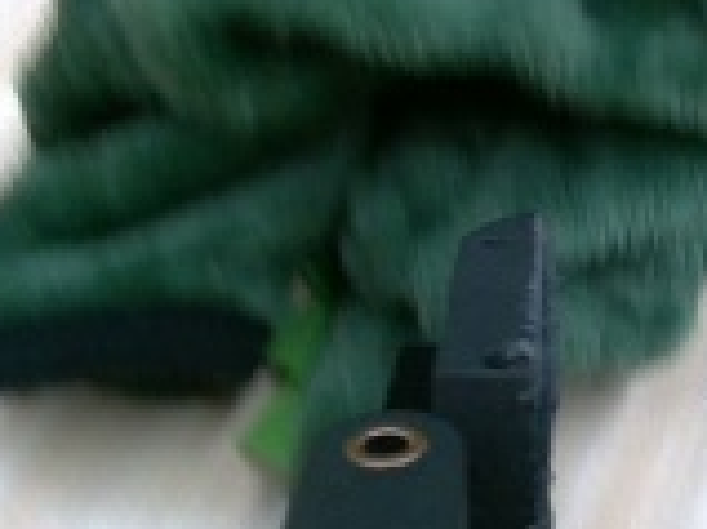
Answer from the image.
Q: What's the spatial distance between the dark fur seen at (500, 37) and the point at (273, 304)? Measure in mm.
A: 58
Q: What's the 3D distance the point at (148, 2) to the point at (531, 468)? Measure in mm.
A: 99
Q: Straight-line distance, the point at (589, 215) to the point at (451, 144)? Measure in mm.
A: 25
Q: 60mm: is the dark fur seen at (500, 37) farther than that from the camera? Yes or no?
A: yes
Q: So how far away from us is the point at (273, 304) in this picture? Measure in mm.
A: 164
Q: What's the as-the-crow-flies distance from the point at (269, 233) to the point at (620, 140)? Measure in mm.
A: 57
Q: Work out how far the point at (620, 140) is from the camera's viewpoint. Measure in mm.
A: 146
